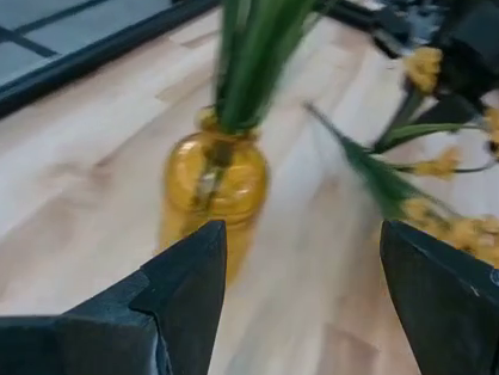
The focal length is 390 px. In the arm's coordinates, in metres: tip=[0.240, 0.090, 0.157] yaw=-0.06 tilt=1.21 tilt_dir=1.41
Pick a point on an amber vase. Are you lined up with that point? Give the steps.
Amber vase: pixel (215, 186)
Spot straight below the gripper: below the image
Offset right in the image ~ -0.024 m
Offset up in the image ~ 0.081 m
Image right, in the arm's axes = (cos(yaw), sin(yaw)) = (cos(-0.06), sin(-0.06)) = (0.998, -0.060)
Image up, in the arm's axes = (-sin(yaw), cos(yaw)) = (0.060, 0.998)
Move = offset right * image right + offset up * image up = -0.024 * (0.998, -0.060) + 0.081 * (0.060, 0.998) = (-0.019, 0.082) m
Target = tip + move = (0.240, 0.090) + (-0.019, 0.082) = (0.221, 0.172) m
Length of the move = sqrt((-0.019)**2 + 0.082**2) = 0.084 m
Lined up (within 0.02 m)? 0.084 >= 0.02, so no
